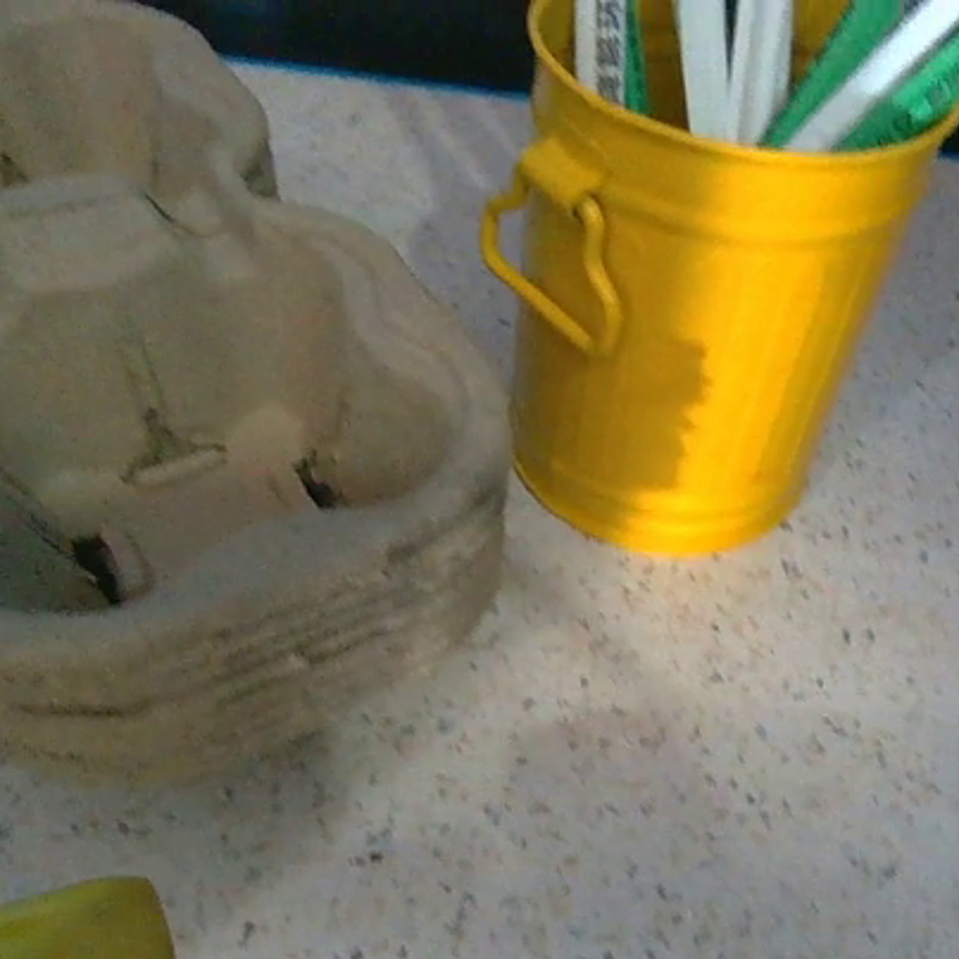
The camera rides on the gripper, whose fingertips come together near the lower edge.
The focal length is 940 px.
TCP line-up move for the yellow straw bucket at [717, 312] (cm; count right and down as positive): 2.0, -3.7
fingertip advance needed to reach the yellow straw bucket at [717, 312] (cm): 13.0
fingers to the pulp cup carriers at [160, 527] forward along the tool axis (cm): 10.7
